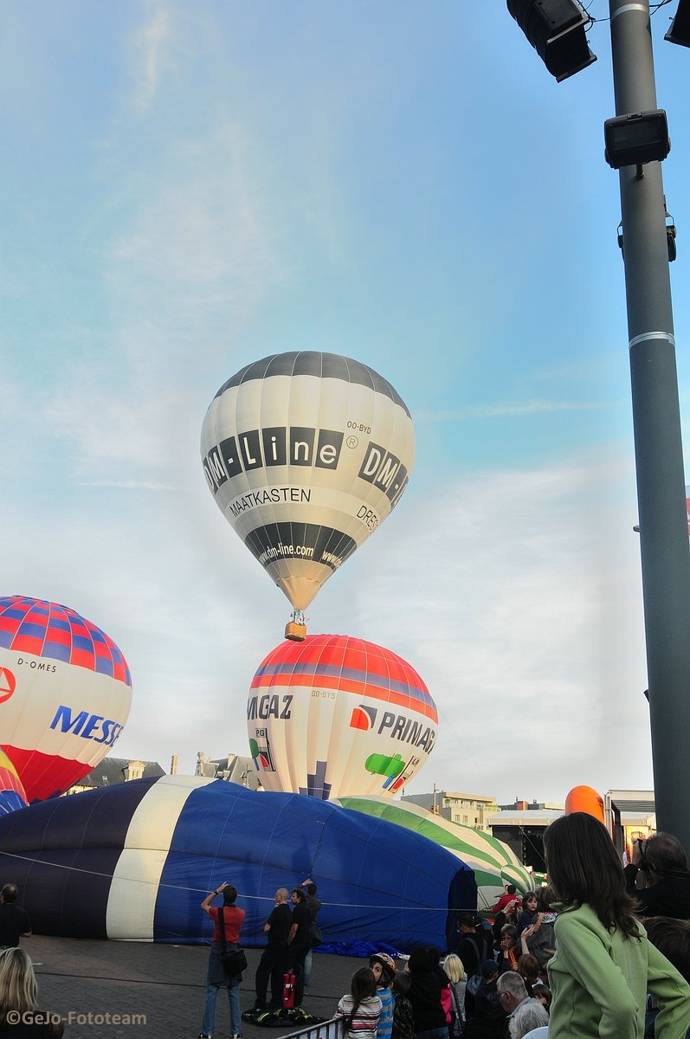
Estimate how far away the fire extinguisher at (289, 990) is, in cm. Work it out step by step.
Edge pixels: (289, 971), (287, 1010)
Real size ≈ 34.4 cm
Apparent size = √((289 - 287)² + (1010 - 971)²) = 39 px
Focal length ≈ 860 px
Depth = focal length · real size / apparent size = 860 · 34.4 / 39 = 758.6 cm
